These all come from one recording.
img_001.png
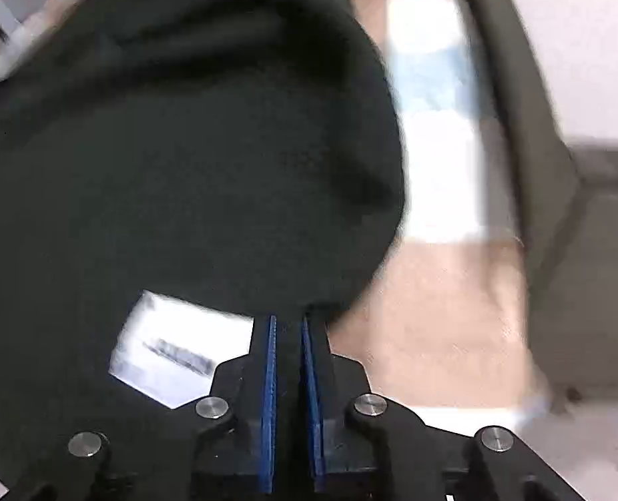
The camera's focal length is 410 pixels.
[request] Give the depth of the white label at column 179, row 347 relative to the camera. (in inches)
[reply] 6.4 inches.
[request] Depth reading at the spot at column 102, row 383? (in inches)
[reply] 6.4 inches.
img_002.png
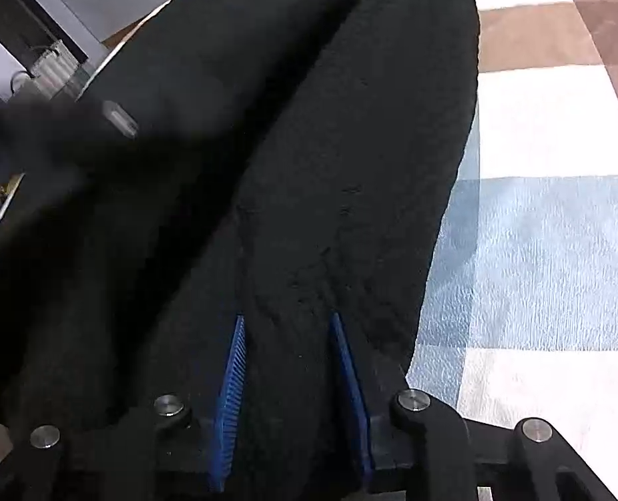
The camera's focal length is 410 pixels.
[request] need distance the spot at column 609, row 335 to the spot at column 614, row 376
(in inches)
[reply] 0.6 inches.
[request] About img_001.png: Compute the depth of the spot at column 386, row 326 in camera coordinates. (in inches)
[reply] 5.9 inches.
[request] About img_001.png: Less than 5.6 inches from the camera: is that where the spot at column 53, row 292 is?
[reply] No.
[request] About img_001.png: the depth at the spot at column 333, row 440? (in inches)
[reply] 3.0 inches.
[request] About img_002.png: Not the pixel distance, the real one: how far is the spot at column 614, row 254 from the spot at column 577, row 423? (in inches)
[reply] 2.5 inches.
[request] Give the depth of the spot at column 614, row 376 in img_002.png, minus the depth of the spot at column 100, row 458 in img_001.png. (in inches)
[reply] 1.6 inches.
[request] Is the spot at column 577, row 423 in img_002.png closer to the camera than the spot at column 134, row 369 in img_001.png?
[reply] Yes.
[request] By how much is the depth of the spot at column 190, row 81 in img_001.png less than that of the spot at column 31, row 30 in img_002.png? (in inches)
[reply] 78.7 inches.
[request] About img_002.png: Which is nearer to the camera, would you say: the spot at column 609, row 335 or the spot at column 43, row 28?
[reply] The spot at column 609, row 335.
